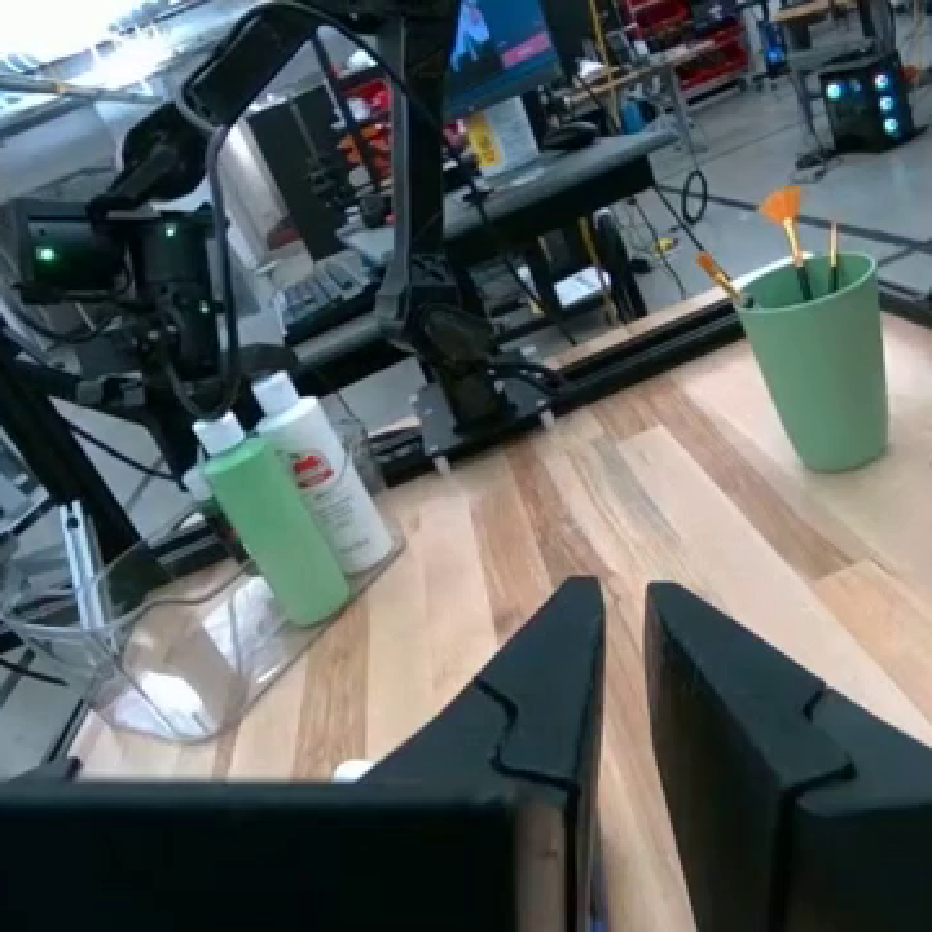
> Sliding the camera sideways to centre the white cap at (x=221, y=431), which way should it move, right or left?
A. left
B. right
A.
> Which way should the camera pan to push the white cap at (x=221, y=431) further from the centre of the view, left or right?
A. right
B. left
A.
